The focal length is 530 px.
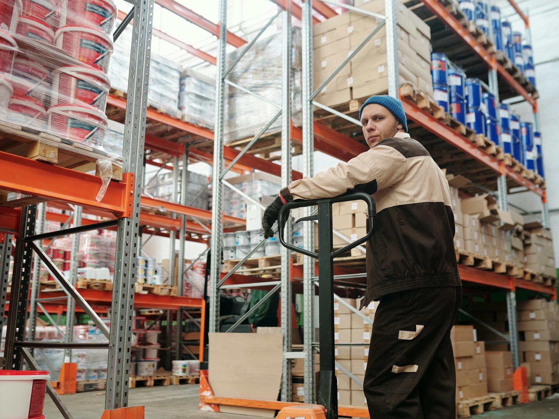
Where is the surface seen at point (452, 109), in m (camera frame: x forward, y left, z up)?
(7.45, -2.42, 1.40)

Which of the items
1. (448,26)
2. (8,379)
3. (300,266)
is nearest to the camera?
(8,379)

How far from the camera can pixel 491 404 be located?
6.42 meters

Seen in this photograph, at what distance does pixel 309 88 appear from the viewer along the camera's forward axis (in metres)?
6.20

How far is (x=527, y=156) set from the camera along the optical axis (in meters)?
10.2

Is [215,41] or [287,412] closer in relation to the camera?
[287,412]

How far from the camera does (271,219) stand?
2.35 meters

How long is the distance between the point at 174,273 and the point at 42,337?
2538mm

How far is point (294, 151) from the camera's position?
30.3ft

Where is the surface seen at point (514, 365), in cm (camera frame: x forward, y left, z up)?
(764, -339, -225)

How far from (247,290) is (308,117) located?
4784mm

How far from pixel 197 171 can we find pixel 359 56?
12.5 m

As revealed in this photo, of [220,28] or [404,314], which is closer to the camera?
[404,314]

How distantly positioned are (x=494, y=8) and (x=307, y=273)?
24.5 ft

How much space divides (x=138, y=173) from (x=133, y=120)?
13.5 inches

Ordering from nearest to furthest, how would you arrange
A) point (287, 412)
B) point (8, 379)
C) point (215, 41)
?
1. point (287, 412)
2. point (8, 379)
3. point (215, 41)

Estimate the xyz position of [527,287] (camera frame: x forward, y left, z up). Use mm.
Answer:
(9120, -4276, -1346)

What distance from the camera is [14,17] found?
297cm

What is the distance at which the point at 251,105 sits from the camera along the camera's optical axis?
274 inches

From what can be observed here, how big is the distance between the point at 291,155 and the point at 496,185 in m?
5.71

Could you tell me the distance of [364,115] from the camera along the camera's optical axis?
2.68 metres

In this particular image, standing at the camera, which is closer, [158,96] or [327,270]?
[327,270]

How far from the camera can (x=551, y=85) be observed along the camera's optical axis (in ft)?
37.9
